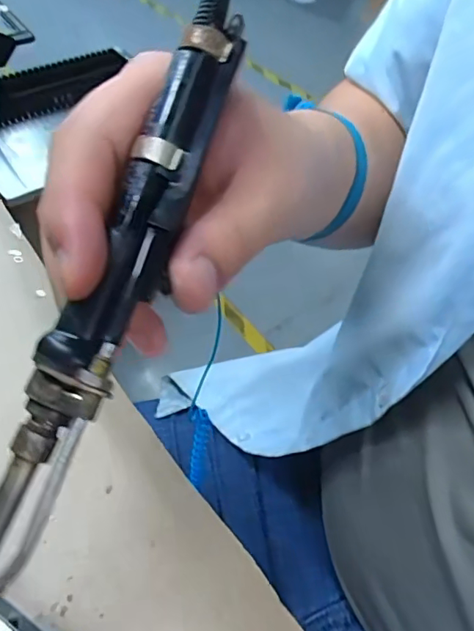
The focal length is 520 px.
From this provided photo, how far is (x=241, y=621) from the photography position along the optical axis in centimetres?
19.7

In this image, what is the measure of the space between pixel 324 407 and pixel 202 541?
15.9cm

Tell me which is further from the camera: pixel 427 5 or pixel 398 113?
pixel 398 113

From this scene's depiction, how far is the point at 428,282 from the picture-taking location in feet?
0.85

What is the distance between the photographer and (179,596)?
19.6cm

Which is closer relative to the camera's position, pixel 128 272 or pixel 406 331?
pixel 128 272

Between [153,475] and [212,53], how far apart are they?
0.572 ft

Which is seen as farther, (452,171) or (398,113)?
(398,113)

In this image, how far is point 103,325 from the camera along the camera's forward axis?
0.481 feet

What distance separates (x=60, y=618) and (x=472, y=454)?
0.626ft

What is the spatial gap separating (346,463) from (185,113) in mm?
238

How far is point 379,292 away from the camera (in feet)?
1.01

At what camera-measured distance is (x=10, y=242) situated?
33.0 cm

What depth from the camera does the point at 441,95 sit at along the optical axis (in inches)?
10.01

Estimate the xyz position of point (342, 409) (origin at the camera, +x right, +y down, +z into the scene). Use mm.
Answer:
(63, 58, 323)

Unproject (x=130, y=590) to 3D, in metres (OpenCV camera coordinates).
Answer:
(-0.042, 0.109, 0.195)

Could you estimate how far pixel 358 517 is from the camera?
0.971 feet

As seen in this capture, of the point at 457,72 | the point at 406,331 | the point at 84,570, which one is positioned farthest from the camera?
the point at 406,331

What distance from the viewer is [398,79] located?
0.33 m

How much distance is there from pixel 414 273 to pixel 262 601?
17.1 centimetres

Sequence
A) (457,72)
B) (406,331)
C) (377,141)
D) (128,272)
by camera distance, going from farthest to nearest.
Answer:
(377,141) → (406,331) → (457,72) → (128,272)

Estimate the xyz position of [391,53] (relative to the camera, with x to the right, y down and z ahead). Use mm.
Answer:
(90, -156, 328)

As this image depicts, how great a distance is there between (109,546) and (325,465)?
18.0 centimetres
